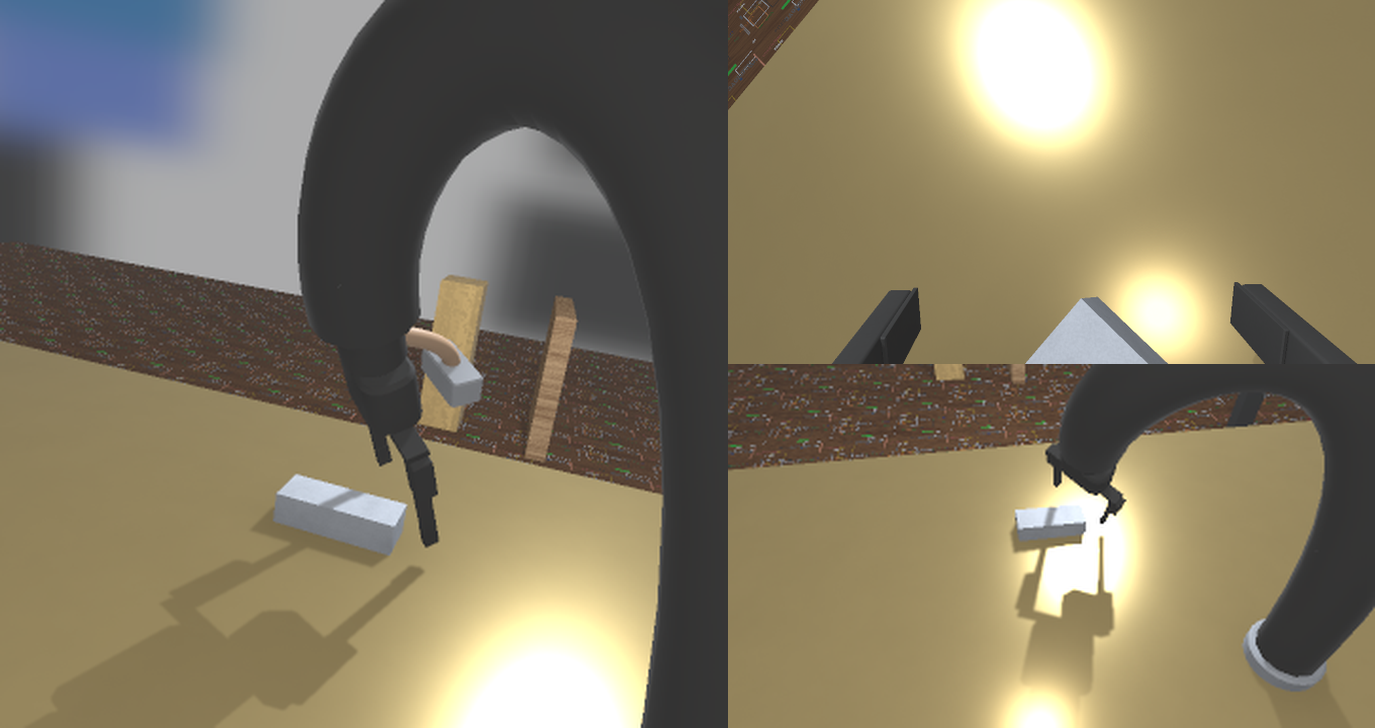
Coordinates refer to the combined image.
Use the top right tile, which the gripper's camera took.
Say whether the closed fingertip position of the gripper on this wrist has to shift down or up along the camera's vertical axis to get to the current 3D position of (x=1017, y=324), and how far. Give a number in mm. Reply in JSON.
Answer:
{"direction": "down", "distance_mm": 18}

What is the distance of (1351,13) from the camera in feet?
0.461

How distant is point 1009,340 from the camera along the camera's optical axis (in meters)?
0.147

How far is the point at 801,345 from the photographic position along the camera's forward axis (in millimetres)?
173

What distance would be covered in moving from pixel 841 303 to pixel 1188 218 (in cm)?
15.0

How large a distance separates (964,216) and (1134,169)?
72 mm

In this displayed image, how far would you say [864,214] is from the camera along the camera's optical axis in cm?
18.1

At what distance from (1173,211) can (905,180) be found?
4.61 inches

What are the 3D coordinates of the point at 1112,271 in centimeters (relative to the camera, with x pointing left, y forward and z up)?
(-2.2, 14.2, -3.2)

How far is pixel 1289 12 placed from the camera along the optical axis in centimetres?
14.7

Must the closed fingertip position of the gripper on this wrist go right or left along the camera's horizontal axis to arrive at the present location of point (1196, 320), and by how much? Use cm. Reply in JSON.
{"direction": "right", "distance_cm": 4.1}

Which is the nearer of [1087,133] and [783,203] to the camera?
[1087,133]

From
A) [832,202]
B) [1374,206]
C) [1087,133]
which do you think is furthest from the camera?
[832,202]

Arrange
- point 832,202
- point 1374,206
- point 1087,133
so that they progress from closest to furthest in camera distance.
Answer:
point 1374,206, point 1087,133, point 832,202

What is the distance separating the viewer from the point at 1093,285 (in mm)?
143

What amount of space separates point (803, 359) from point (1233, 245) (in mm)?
182

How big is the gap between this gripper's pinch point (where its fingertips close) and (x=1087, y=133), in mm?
72

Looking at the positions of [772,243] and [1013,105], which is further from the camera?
[772,243]

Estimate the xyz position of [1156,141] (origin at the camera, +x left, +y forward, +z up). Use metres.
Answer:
(-0.040, 0.149, 0.015)

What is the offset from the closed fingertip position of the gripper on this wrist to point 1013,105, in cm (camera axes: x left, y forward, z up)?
(2.4, 6.1, 6.8)

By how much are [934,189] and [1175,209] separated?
102 millimetres

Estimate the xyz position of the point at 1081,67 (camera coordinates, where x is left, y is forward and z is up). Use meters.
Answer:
(-0.013, 0.167, 0.049)

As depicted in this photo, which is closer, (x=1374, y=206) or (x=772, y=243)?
(x=1374, y=206)

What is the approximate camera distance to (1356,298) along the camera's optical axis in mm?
119

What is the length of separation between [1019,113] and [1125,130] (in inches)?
1.85

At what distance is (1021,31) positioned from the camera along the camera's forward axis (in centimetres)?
18.1

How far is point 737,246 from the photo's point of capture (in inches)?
7.85
